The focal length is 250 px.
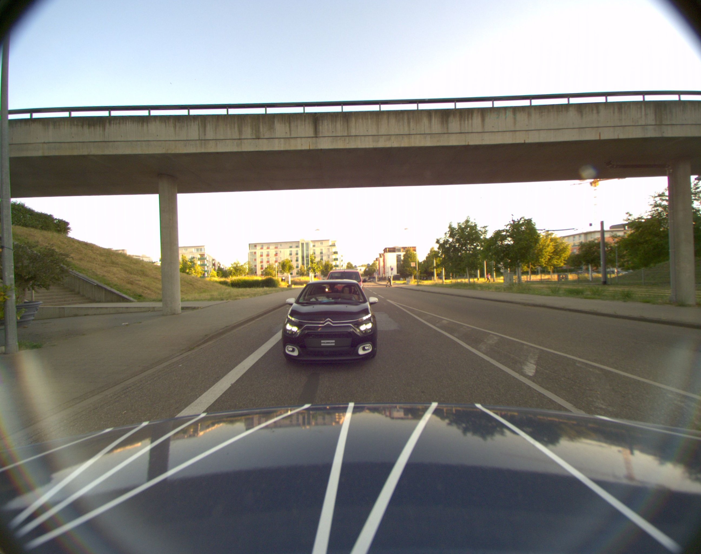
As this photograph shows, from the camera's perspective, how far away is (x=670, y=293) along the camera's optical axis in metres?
10.1

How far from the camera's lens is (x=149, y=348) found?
571 cm

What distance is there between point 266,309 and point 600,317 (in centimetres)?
1340

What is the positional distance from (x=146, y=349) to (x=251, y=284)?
30665mm

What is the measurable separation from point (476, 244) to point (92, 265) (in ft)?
106

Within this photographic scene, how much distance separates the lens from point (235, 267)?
7003 centimetres

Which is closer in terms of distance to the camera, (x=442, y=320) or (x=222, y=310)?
(x=442, y=320)

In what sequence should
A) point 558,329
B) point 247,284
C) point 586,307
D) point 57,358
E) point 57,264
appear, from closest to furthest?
point 57,358 → point 558,329 → point 57,264 → point 586,307 → point 247,284

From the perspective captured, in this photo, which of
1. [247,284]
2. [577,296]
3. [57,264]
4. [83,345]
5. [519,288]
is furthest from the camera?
[247,284]

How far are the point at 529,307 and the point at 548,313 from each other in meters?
1.89

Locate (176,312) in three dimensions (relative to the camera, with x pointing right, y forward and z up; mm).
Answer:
(-6977, 9769, -1289)

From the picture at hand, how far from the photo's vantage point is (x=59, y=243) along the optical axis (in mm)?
17906

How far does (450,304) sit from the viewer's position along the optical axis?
45.6ft

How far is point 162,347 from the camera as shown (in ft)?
18.9

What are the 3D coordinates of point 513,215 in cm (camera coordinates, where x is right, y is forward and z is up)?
(1585, 2412, 626)

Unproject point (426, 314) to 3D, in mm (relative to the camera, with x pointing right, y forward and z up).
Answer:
(3092, 10222, -1455)

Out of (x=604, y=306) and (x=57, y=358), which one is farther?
(x=604, y=306)

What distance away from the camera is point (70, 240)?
19.6 metres

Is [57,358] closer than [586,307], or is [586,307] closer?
[57,358]

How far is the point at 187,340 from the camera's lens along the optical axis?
6242mm

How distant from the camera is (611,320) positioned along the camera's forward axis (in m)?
8.63

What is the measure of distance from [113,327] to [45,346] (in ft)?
7.79

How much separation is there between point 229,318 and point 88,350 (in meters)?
3.97
